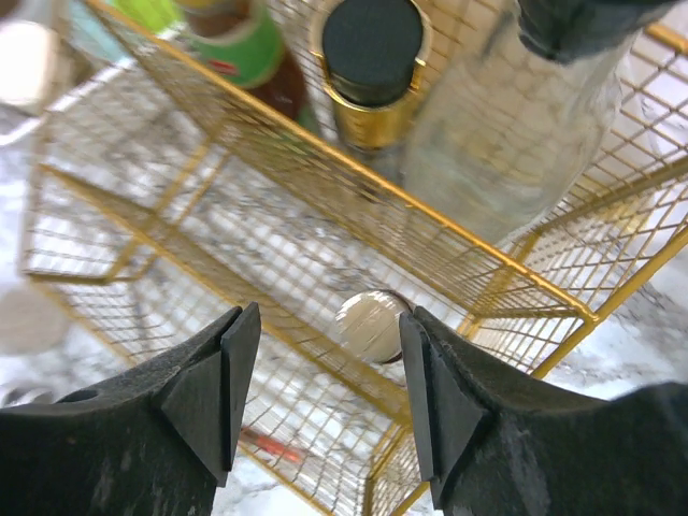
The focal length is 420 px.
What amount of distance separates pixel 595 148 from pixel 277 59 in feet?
0.474

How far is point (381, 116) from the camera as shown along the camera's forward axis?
175 millimetres

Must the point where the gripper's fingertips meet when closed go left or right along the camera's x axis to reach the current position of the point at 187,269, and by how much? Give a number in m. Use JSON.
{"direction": "left", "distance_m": 0.073}

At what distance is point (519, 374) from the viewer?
8.5 centimetres

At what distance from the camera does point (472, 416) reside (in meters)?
0.068

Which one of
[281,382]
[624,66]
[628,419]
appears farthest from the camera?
[281,382]

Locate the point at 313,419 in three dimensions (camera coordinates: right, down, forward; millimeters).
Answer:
(-28, 130, 345)

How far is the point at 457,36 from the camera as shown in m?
0.166

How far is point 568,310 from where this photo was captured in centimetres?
15.6

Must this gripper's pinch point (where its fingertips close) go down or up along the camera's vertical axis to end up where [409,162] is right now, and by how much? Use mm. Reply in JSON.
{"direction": "up", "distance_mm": 57}

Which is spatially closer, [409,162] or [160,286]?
[409,162]

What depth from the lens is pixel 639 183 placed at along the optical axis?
17.9cm

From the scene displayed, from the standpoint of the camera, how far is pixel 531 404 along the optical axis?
0.062 metres

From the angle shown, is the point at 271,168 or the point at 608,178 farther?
the point at 271,168

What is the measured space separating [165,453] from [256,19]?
0.168 metres

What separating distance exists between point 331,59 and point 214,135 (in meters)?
0.209

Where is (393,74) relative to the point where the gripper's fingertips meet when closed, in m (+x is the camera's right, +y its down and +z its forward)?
(0.023, -0.086, 0.001)

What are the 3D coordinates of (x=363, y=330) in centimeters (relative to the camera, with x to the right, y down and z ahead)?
(0.6, 2.6, 16.1)

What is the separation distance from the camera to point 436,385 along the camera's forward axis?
95 mm

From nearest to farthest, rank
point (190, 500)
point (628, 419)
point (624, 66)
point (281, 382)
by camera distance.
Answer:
point (628, 419)
point (190, 500)
point (624, 66)
point (281, 382)

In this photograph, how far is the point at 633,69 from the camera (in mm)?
132

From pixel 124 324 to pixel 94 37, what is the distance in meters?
0.261

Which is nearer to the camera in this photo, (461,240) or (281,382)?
(461,240)

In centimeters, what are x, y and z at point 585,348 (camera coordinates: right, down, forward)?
(18.9, 7.0, 33.1)

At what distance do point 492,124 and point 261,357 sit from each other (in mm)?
288

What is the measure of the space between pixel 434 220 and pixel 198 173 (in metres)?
0.281

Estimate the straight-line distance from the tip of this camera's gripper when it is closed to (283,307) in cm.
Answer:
21.3
